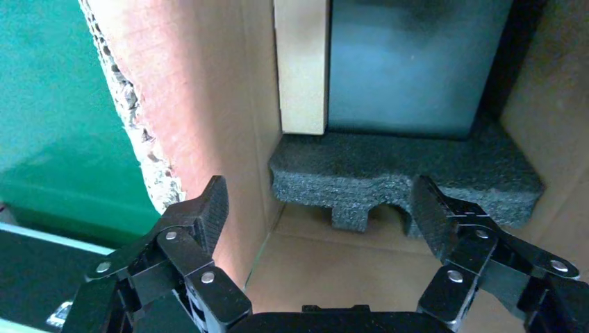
Which of the two, the spot at (210, 271) or the foam block at (403, 177), is further from the camera?
The foam block at (403, 177).
distance camera the spot at (278, 284)
Report lengths in cm.
~31.1 cm.
Estimate the true distance between the foam block at (403, 177) and the spot at (257, 216). Report lengths in cm.
~15.1 cm.
Kindly provide the distance between the spot at (329, 164) and the spot at (210, 271). Report lengths in cm.
~23.9 cm.
Between the spot at (435, 198) and the spot at (257, 216), what's closest to the camera?
The spot at (435, 198).
